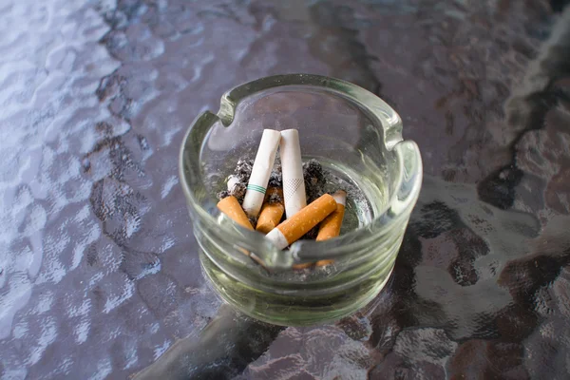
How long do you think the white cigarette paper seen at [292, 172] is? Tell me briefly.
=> Approximately 32 millimetres.
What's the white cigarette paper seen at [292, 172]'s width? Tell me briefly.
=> The white cigarette paper seen at [292, 172]: about 7 millimetres.
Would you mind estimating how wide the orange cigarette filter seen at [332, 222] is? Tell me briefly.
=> I'd say 7 millimetres.
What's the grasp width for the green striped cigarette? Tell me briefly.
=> Best guess: 7 millimetres.
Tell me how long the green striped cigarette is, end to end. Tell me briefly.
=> Somewhere around 34 millimetres.
